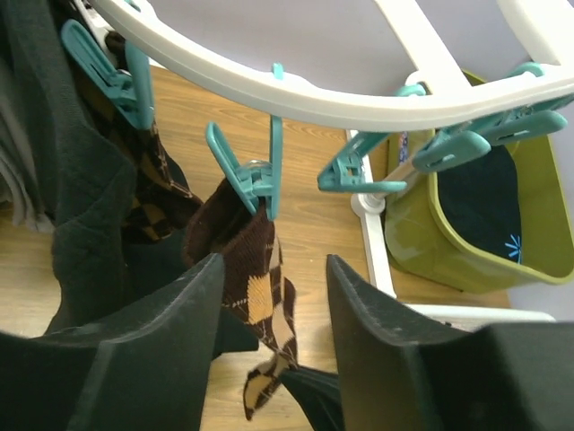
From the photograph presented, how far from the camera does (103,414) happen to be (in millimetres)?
60

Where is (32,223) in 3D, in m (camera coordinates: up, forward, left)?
(-0.003, 0.339, 0.251)

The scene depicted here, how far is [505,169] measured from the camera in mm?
673

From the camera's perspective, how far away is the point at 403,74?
683mm

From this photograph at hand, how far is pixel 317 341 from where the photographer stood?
51.5cm

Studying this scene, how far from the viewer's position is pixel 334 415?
10.23 inches

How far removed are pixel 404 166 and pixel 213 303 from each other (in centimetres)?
47.2

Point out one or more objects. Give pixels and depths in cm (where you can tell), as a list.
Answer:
- brown diamond-patterned sock (256,260)
- teal clip (256,184): 15.8 cm

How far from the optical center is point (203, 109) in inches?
24.07

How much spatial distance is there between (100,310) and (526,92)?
0.742ft

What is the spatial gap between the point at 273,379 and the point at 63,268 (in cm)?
21.6

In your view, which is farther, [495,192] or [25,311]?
[495,192]

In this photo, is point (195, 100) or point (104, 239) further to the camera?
point (195, 100)

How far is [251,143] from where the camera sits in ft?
2.028

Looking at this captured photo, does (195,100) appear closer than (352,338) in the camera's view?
No

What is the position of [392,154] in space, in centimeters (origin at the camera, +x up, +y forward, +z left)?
(12.5, 67.8, -19.9)

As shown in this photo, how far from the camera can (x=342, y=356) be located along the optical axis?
0.363ft

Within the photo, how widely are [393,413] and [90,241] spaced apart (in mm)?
125
